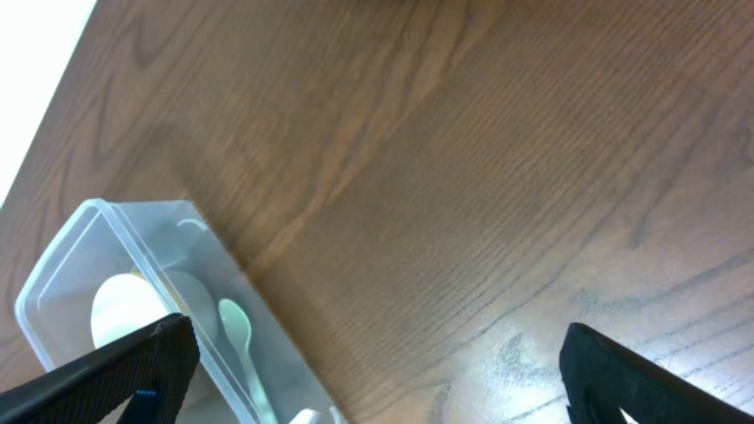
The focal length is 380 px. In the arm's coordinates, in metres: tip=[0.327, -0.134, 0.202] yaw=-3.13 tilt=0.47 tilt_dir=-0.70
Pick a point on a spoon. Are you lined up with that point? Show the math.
Spoon: at (237, 324)
Spot straight below the gripper: (476, 224)
Offset right in the picture ≈ -0.232 m
Offset up in the picture ≈ -0.118 m
Picture right, in the arm's axes = (cos(yaw), sin(yaw)) = (cos(-3.13), sin(-3.13)) = (-1.000, -0.012)
Picture up, in the arm's axes = (-sin(yaw), cos(yaw)) = (0.012, -1.000)
Move = offset right × picture right + offset up × picture up = -0.232 × (-1.000, -0.012) + (-0.118) × (0.012, -1.000) = (0.231, 0.121) m
Goal = tip + move = (0.327, -0.134) + (0.231, 0.121) = (0.558, -0.013) m
Distance to move = √(0.231² + 0.121²) = 0.261 m
Lined up (within 0.02 m)? 0.261 ≥ 0.02, so no
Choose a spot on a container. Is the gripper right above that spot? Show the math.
Container: at (134, 249)
Spot straight below the gripper: (476, 224)
Offset right in the picture ≈ -0.248 m
Offset up in the picture ≈ -0.021 m
Picture right, in the arm's axes = (cos(yaw), sin(yaw)) = (cos(-3.13), sin(-3.13)) = (-1.000, -0.012)
Picture up, in the arm's axes = (-sin(yaw), cos(yaw)) = (0.012, -1.000)
Move = offset right × picture right + offset up × picture up = -0.248 × (-1.000, -0.012) + (-0.021) × (0.012, -1.000) = (0.248, 0.024) m
Goal = tip + move = (0.327, -0.134) + (0.248, 0.024) = (0.575, -0.110) m
Distance to move = √(0.248² + 0.024²) = 0.249 m
Lined up (within 0.02 m)? 0.249 ≥ 0.02, so no
